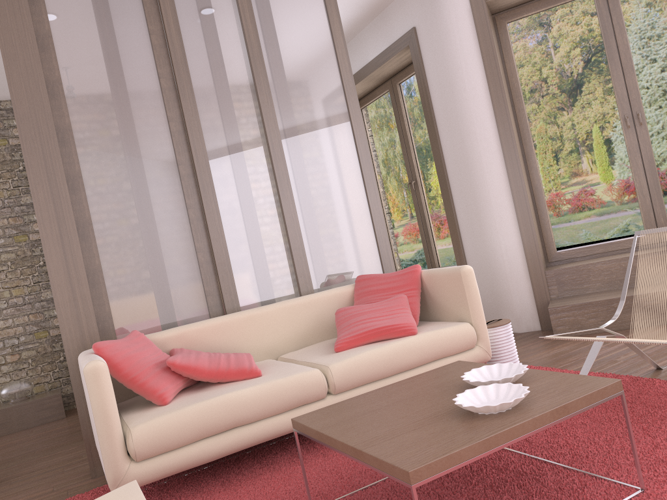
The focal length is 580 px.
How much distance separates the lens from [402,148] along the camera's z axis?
6.42m

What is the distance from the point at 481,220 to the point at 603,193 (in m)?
1.02

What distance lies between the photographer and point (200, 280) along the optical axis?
387 centimetres

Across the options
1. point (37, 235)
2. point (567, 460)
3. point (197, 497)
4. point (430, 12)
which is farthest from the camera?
point (37, 235)

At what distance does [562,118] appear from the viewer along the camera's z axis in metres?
4.96

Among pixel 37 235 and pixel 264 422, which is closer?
pixel 264 422

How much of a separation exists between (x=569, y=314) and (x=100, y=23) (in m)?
3.87

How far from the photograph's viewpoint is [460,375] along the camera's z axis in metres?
2.37

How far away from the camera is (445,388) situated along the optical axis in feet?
7.30

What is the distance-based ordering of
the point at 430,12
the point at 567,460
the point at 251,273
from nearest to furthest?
the point at 567,460 < the point at 251,273 < the point at 430,12

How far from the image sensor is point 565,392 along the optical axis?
1881 mm

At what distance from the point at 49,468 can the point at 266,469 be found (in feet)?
6.08

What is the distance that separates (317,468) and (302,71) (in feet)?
9.21

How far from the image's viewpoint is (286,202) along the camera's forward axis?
4.09 m

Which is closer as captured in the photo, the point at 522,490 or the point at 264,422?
the point at 522,490

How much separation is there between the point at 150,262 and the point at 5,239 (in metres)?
2.95

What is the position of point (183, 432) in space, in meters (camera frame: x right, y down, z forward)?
(-0.68, 0.83, 2.61)

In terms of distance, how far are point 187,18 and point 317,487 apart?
315 cm

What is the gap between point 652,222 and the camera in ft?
15.5

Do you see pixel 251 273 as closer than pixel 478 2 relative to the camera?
Yes

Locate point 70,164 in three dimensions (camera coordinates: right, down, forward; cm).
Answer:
(-164, -53, 359)

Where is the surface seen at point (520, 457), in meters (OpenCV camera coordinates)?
(0.76, 0.85, 2.36)

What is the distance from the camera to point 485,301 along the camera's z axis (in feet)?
17.0
